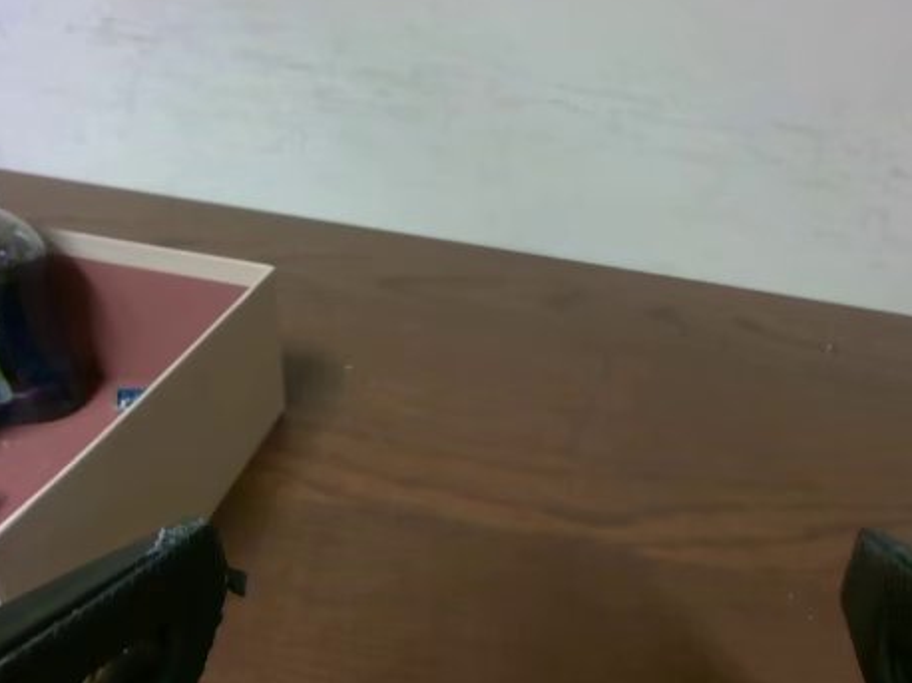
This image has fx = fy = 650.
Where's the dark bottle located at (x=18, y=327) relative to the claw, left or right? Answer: left
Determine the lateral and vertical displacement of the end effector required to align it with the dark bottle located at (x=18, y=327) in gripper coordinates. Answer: left 0.251m, then down 0.053m
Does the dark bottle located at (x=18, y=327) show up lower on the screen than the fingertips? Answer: no
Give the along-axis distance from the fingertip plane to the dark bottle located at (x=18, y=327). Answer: ~0.215m
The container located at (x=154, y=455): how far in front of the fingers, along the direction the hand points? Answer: ~0.138m
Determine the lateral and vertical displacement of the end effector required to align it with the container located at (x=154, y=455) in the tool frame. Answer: left 0.147m, then down 0.074m
